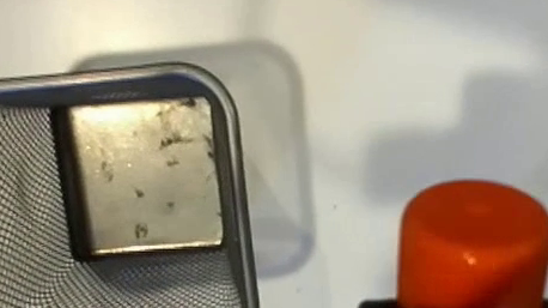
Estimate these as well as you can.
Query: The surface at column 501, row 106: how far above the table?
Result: Around 0.0 inches
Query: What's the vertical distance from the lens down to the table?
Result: Around 15.2 inches
